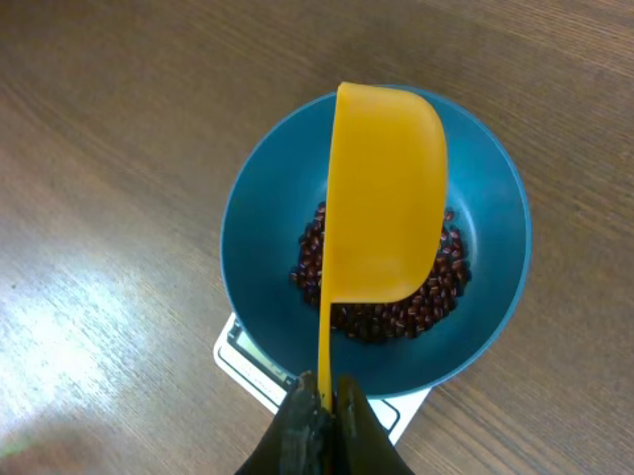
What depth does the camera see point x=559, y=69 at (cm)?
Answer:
30
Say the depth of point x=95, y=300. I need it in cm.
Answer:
42
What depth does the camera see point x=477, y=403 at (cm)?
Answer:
29
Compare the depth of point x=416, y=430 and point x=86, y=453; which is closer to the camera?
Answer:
point x=416, y=430
